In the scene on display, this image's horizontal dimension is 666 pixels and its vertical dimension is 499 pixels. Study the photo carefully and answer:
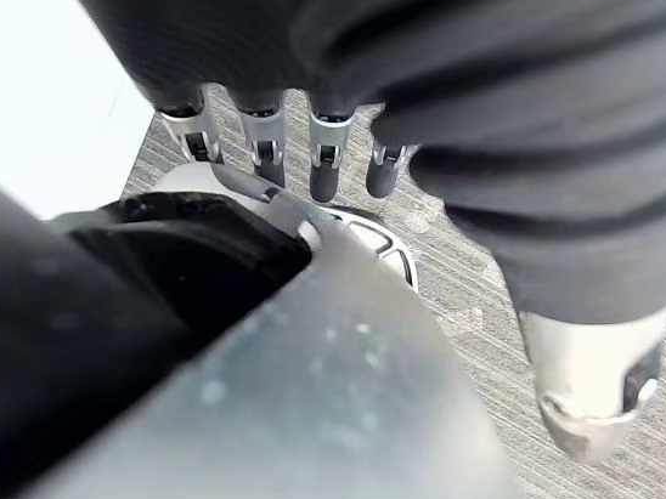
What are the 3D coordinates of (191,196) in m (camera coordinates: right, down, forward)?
(-0.044, -0.017, 0.118)

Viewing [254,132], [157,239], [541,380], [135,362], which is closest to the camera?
[135,362]

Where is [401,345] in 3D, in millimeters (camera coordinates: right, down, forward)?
(16, 22, 83)

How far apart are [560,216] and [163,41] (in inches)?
3.31

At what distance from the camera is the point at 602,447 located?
0.362ft

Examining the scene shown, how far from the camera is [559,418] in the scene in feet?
0.357

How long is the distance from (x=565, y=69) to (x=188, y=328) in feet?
0.252

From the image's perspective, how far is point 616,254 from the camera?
0.063m

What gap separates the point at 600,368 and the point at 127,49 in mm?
131

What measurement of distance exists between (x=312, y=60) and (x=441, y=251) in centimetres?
59.2

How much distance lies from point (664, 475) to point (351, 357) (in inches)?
35.49

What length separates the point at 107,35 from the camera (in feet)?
0.265

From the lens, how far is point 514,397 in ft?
2.141

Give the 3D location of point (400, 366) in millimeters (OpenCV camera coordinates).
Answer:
(15, 25, 79)

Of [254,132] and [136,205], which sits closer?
[136,205]

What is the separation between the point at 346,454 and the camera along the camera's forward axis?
0.209 ft

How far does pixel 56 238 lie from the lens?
2.62 inches

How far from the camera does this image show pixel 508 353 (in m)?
0.640

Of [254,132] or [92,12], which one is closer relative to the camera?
[92,12]

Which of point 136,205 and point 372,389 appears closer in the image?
point 372,389

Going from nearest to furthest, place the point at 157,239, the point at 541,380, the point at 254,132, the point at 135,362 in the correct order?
1. the point at 135,362
2. the point at 157,239
3. the point at 541,380
4. the point at 254,132

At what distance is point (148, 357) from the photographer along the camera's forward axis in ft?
0.212
